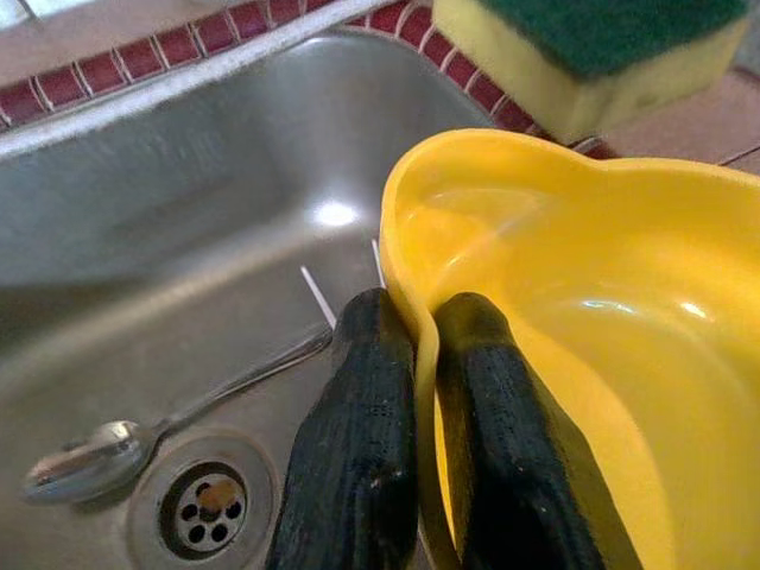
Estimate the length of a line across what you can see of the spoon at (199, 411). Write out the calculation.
Physical size ≈ 19.0 cm
Edges: (24, 499), (316, 353)
Size in pixels = √((316 - 24)² + (499 - 353)²) = 326 px
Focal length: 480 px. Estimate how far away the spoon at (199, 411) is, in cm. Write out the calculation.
Distance = focal length × physical size / size in pixels = 480 × 19.0 / 326 = 28.0 cm
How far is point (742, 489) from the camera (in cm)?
11.4
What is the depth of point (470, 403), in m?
0.065
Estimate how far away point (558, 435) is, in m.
0.061
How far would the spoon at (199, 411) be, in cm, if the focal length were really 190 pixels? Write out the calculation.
Distance = focal length × physical size / size in pixels = 190 × 19.0 / 326 = 11.1 cm
